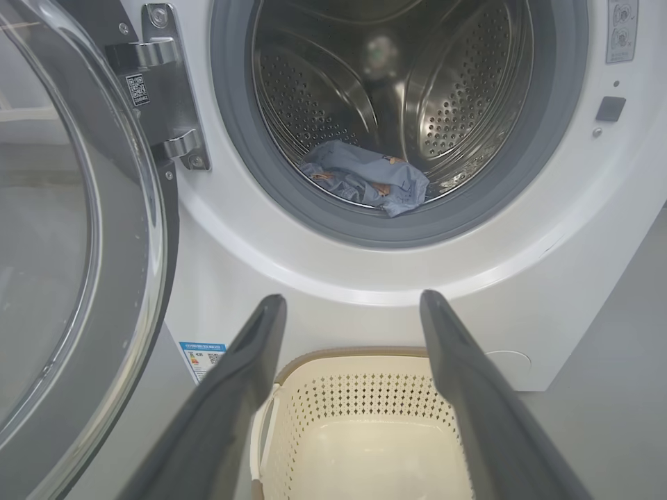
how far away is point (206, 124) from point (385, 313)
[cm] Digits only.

29.3

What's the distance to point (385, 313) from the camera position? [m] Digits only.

0.431

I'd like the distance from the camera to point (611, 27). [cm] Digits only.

24.2

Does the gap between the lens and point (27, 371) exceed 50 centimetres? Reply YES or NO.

NO.

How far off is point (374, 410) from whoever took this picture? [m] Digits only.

0.517

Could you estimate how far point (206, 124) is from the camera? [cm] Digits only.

32.1

